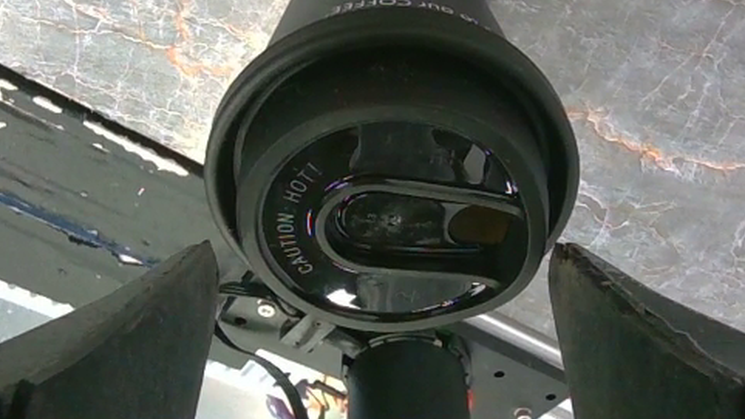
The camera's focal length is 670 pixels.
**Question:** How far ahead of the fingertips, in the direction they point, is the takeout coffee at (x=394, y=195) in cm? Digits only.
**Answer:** 1

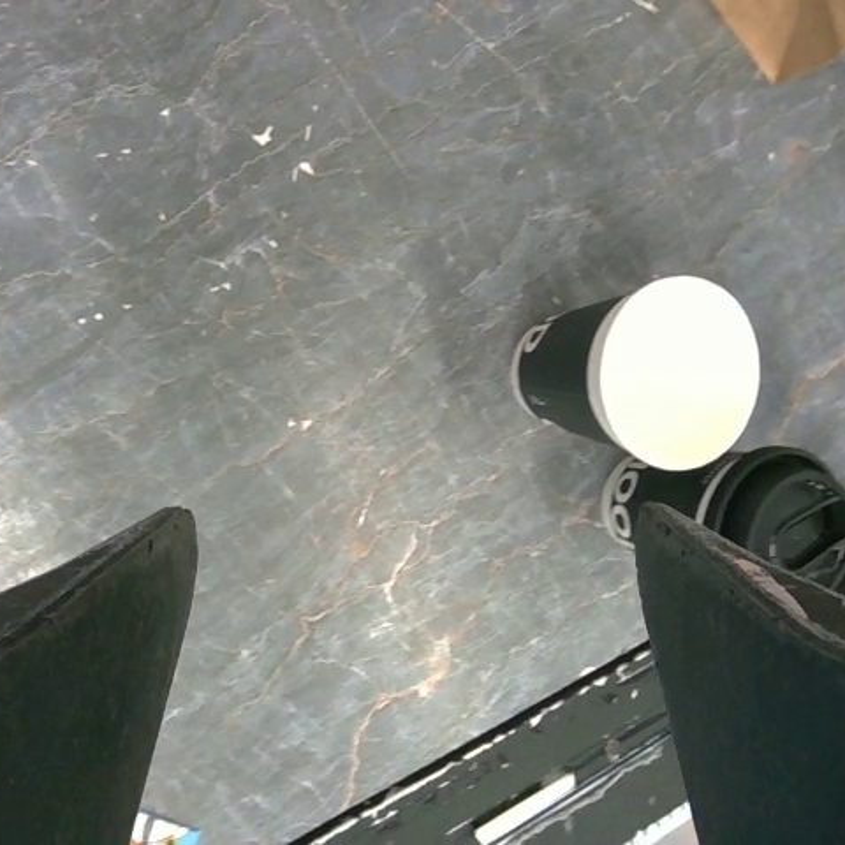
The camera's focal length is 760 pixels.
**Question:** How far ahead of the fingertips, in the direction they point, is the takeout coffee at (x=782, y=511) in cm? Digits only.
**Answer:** 12

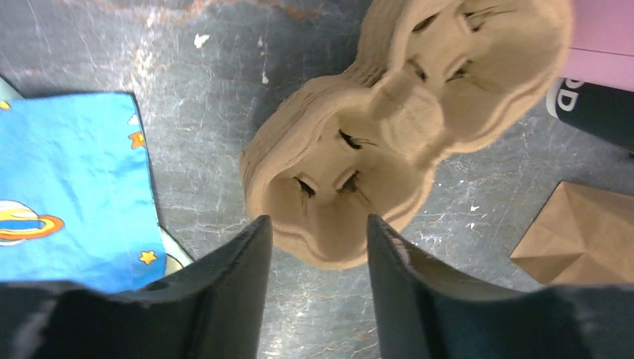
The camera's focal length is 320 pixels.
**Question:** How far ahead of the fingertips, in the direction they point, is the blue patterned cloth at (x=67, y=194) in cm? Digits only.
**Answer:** 5

